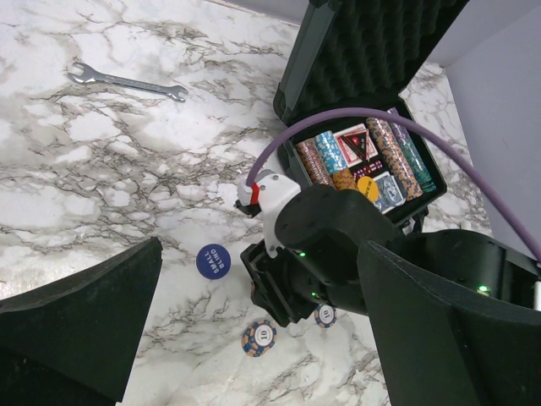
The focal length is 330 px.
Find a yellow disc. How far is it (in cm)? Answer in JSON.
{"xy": [367, 185], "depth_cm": 58.2}
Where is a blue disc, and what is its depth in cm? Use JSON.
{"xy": [213, 261], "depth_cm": 44.5}
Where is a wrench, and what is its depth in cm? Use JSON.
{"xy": [90, 75], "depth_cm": 43.3}
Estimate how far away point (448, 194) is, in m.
0.74
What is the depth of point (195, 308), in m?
0.42
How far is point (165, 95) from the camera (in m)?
0.48
